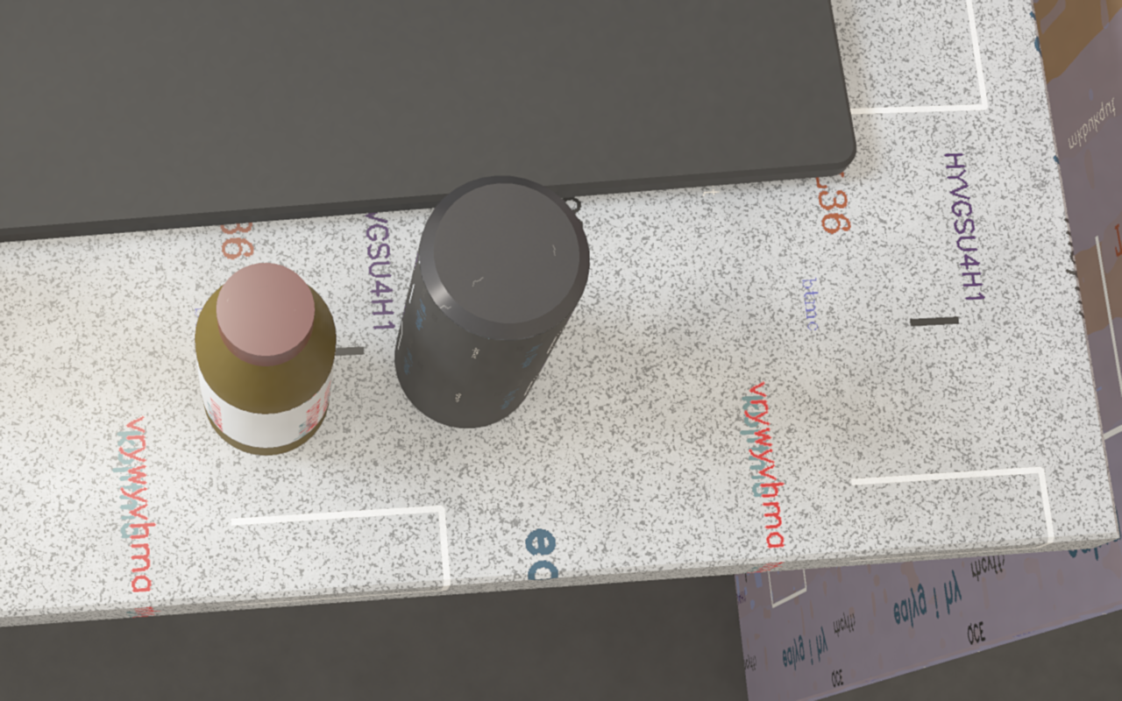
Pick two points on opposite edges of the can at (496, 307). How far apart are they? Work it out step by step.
Actual size ≈ 5.2 cm
Edges: (414, 263), (557, 340)
Size in pixels = √((557 − 414)² + (340 − 263)²) = 162 px
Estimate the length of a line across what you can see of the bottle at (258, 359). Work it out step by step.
Actual size ≈ 4.4 cm
Edges: (196, 359), (334, 359)
Size in pixels = 334 − 196 = 138 px
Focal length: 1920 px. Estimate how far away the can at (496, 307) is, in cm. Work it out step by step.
Distance from the camera = focal length × actual size / size in pixels = 1920 × 5.2 / 162 = 61.6 cm
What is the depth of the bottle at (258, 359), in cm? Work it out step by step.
Distance from the camera = focal length × actual size / size in pixels = 1920 × 4.4 / 138 = 61.2 cm
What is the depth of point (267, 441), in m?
0.67
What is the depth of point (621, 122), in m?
0.74
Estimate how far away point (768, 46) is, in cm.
75.4
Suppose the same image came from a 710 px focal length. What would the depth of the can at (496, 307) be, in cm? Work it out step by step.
Distance from the camera = focal length × actual size / size in pixels = 710 × 5.2 / 162 = 22.8 cm
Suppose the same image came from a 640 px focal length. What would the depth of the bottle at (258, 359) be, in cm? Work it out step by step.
Distance from the camera = focal length × actual size / size in pixels = 640 × 4.4 / 138 = 20.4 cm
